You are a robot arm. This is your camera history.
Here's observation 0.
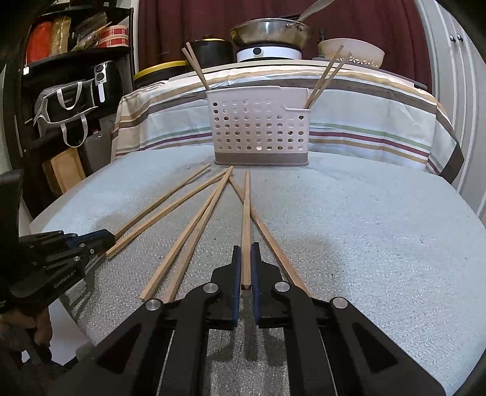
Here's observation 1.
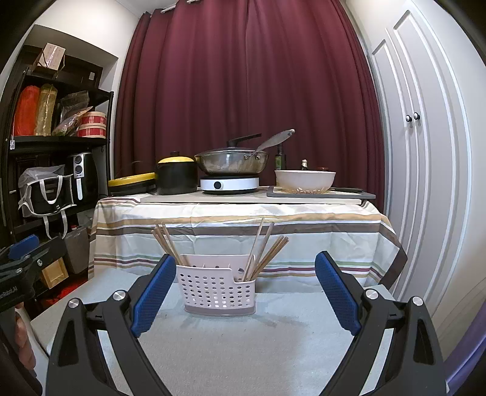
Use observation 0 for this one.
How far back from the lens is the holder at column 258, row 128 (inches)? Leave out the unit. 12.0
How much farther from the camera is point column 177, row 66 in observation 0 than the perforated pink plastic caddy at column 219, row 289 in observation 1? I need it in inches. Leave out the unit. 9.8
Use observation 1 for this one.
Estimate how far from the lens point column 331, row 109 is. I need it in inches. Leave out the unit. 35.9
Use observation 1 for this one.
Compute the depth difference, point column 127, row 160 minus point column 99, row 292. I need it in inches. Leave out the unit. 27.0
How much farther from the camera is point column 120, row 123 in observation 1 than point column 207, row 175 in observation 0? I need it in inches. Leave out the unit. 27.9
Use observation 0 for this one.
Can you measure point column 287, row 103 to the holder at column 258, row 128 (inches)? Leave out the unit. 3.6
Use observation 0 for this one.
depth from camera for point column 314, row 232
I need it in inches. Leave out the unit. 7.2
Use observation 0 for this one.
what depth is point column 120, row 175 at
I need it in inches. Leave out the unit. 14.8
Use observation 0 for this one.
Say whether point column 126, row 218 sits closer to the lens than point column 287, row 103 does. Yes.
